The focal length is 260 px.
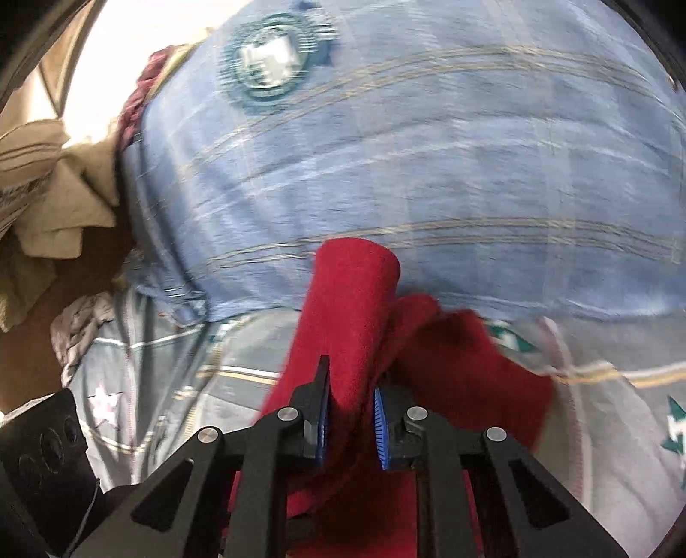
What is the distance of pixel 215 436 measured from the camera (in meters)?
0.060

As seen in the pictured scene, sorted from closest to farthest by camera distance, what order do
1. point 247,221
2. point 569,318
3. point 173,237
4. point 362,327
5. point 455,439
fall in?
point 455,439 < point 362,327 < point 569,318 < point 247,221 < point 173,237

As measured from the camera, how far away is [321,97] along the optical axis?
20.1 cm

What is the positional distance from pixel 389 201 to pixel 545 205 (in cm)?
14.4

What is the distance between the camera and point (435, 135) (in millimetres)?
184

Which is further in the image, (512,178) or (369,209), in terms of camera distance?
(369,209)

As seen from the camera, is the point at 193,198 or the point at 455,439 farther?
the point at 193,198

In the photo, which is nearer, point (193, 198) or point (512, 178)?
point (512, 178)

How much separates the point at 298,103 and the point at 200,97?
0.542 ft

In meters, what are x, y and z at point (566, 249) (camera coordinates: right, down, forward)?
(0.197, -0.038, 0.174)

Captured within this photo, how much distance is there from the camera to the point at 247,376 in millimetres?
316

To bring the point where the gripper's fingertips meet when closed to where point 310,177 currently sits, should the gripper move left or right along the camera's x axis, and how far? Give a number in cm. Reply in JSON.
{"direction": "left", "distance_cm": 3.8}

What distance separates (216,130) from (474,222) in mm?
320

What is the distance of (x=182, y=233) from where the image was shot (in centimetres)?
39.9

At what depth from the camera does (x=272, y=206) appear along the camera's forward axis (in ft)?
0.947

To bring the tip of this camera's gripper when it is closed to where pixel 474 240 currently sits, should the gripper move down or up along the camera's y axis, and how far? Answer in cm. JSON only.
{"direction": "up", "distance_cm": 8.3}

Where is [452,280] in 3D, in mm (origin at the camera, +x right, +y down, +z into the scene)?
(108, -11, 255)

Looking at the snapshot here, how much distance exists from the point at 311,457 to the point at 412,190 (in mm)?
218

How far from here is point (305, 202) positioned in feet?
0.884

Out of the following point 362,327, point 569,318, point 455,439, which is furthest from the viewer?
point 569,318

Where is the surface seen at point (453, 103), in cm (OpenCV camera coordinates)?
(8.7, -15.2, 16.1)

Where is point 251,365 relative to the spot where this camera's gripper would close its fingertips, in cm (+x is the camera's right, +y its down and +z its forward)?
(-12.8, 6.1, 19.7)

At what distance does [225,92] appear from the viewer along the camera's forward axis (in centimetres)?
22.6

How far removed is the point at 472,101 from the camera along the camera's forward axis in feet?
0.499

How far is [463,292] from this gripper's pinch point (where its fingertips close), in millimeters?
181

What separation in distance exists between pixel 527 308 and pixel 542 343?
44 mm

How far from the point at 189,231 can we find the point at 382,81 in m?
0.374
